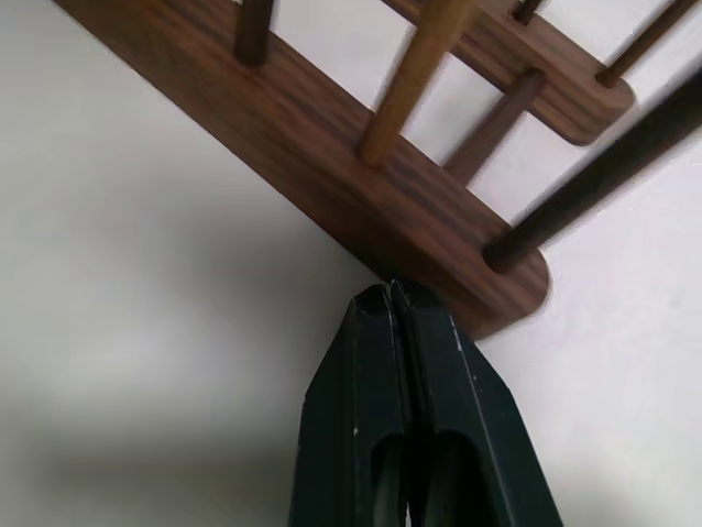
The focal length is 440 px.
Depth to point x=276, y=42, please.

Roughly 10.9 cm.

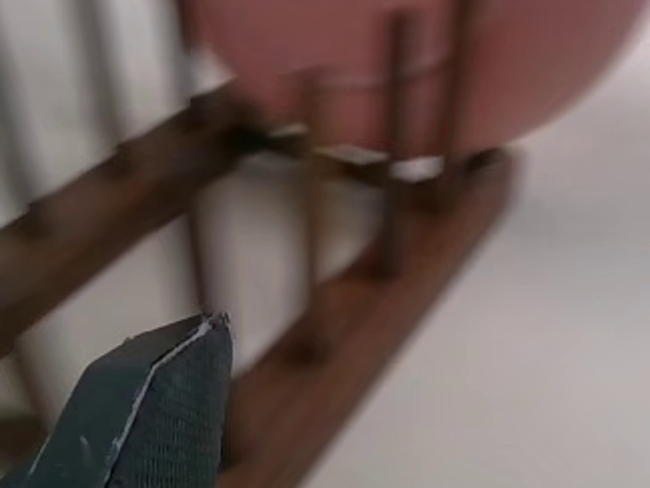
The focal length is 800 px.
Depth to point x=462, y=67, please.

Roughly 22.6 cm.

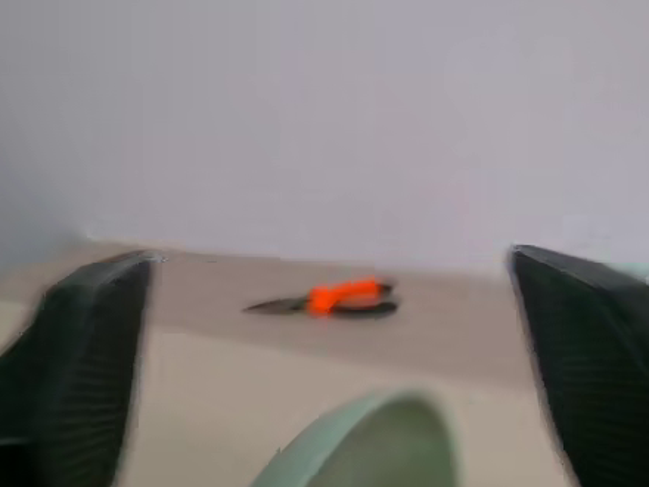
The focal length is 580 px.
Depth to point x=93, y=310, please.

Roughly 7.0 cm.

